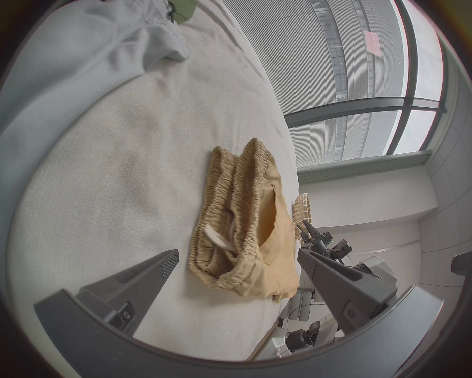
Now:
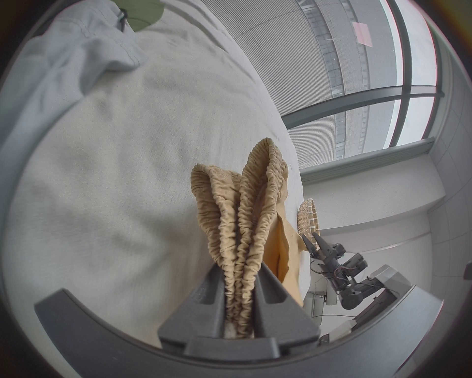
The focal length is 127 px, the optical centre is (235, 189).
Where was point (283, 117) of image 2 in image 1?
[286, 115]
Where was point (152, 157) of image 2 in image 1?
[195, 132]
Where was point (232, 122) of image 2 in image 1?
[246, 115]
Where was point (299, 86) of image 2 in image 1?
[304, 88]
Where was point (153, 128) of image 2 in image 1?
[196, 110]
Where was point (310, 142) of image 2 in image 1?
[310, 143]
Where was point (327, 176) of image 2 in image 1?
[323, 177]
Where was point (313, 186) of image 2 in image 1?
[311, 185]
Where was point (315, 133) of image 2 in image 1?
[316, 135]
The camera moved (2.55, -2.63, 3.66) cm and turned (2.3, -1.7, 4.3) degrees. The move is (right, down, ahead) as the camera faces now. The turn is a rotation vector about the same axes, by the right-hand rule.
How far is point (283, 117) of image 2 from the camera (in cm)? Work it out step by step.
In image 1: (286, 115)
Lens distortion: too large to triangulate
Depth by eye ≈ 120.1 cm
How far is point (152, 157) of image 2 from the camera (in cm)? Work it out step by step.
In image 1: (195, 132)
Lens distortion: too large to triangulate
Depth by eye ≈ 9.2 cm
